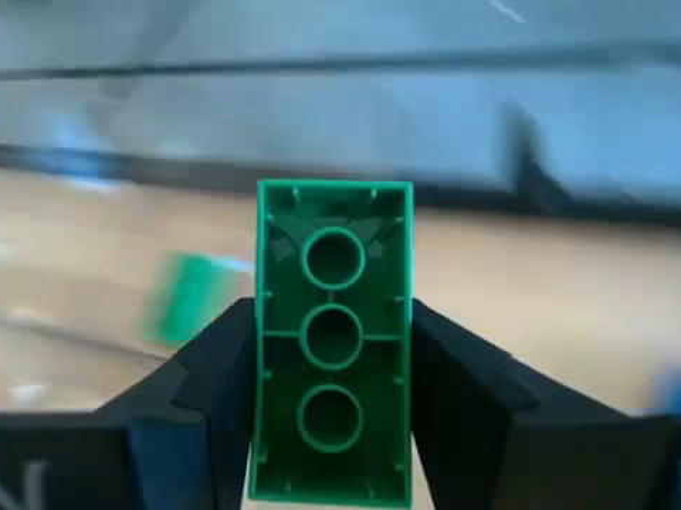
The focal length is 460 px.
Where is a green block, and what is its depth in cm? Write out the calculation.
Position in the image: (331, 451)
Edge pixels: (259, 341), (409, 344)
Apparent size = √((409 − 259)² + (344 − 341)²) = 150 px
True size ≈ 3.0 cm
Distance from the camera = focal length × true size / apparent size = 460 × 3.0 / 150 = 9.2 cm
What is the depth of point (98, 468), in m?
0.03
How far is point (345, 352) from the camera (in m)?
0.09
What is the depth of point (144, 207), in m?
0.39
